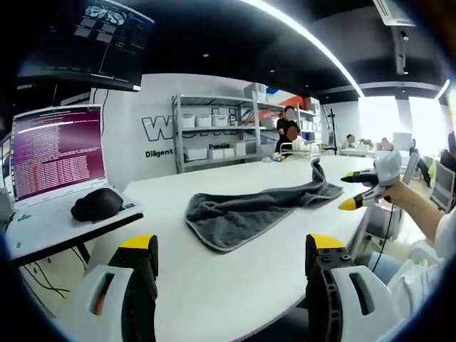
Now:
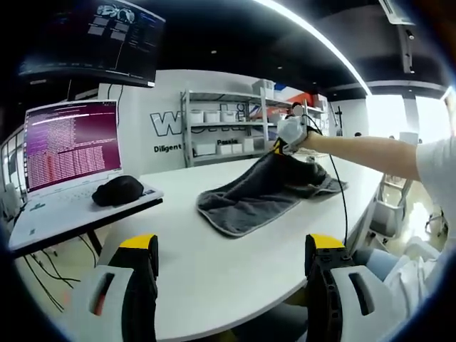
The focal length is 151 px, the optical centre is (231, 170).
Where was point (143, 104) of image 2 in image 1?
[135, 108]
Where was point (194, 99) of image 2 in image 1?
[186, 103]
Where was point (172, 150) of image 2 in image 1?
[164, 155]
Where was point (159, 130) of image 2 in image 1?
[151, 135]
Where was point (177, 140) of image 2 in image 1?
[168, 145]
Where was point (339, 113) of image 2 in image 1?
[332, 116]
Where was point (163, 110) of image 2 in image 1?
[154, 114]
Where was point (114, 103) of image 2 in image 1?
[98, 109]
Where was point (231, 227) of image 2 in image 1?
[219, 241]
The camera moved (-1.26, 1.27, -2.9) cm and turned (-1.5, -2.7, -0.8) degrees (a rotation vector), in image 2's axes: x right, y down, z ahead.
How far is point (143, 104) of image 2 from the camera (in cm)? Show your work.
Same point in image 1: (135, 108)
Lens distortion: too large to triangulate
Depth by eye: about 232.1 cm
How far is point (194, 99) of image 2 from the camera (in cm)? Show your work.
Same point in image 1: (186, 103)
Lens distortion: too large to triangulate
Depth by eye: about 264.4 cm
